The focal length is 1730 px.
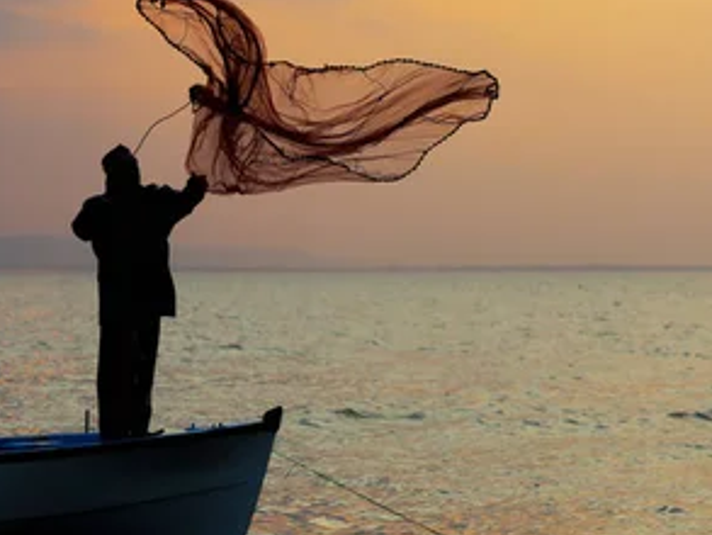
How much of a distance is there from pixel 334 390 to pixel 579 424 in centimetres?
1254

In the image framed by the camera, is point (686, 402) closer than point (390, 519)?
No

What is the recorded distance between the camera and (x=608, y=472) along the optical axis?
2930 cm

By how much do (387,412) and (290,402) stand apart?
4426 millimetres

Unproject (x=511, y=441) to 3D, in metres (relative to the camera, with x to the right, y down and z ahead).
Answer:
(3.16, 3.53, 35.32)

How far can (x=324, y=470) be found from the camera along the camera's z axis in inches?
1142

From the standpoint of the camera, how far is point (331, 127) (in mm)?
15904

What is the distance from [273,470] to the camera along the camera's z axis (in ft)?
93.5

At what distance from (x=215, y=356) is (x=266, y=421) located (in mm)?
56098

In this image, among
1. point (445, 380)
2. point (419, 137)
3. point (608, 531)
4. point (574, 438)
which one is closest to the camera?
point (419, 137)

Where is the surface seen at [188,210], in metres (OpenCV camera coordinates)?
(-1.60, -0.54, 16.41)

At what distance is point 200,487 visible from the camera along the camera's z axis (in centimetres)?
1716

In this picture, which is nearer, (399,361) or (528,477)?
(528,477)

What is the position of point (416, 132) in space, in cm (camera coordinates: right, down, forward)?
(55, -122, 1561)

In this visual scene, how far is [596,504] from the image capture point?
24.7m

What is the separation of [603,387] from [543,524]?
31545 mm

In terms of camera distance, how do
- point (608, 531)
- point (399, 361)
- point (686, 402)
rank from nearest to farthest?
point (608, 531) → point (686, 402) → point (399, 361)

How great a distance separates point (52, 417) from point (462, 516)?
18.4 metres

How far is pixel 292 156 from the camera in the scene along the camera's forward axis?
16134 millimetres

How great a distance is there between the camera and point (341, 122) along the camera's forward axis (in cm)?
1587

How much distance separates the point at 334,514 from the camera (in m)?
23.2

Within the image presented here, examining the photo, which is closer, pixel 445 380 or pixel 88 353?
pixel 445 380

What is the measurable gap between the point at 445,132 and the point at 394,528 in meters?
7.76
